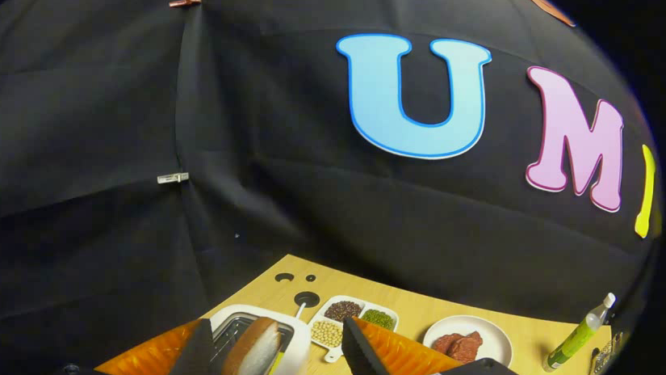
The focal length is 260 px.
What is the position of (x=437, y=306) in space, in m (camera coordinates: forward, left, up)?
(0.515, -0.253, -0.294)

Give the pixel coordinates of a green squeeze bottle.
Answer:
(578, 334)

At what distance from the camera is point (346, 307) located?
48.3 centimetres

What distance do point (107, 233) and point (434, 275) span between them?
0.863 meters

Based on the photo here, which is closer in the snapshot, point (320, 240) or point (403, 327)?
point (403, 327)

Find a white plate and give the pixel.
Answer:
[494, 343]

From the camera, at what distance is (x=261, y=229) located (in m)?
0.780

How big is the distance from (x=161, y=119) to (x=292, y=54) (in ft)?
1.416

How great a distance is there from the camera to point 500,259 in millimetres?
516

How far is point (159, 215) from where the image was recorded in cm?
67.3

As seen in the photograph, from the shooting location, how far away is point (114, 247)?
52.1 cm

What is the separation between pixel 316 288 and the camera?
55.9 centimetres

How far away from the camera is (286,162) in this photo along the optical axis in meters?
0.691

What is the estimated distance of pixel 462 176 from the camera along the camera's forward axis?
527 mm

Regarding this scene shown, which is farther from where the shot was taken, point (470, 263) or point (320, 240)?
point (320, 240)

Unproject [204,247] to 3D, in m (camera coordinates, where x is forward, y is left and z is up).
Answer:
(0.824, 0.445, -0.236)

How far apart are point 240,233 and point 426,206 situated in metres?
0.587

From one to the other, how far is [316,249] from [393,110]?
0.464 metres

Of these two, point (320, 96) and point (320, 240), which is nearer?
point (320, 96)
